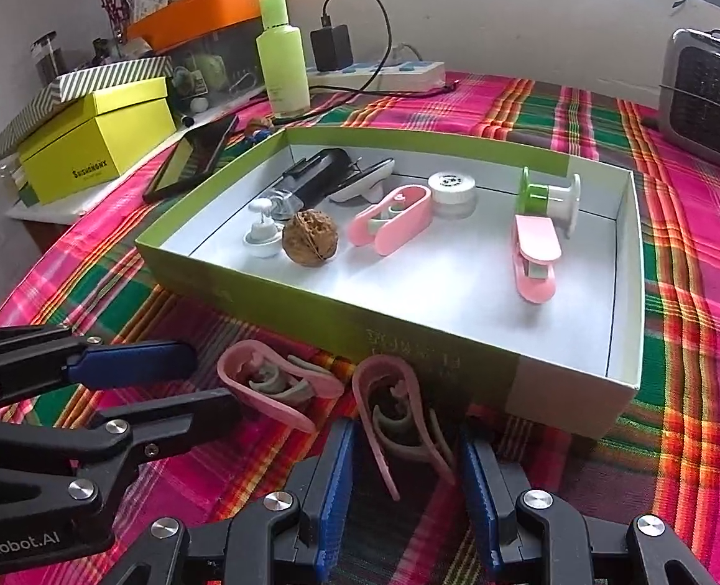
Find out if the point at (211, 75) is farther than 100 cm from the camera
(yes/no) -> no
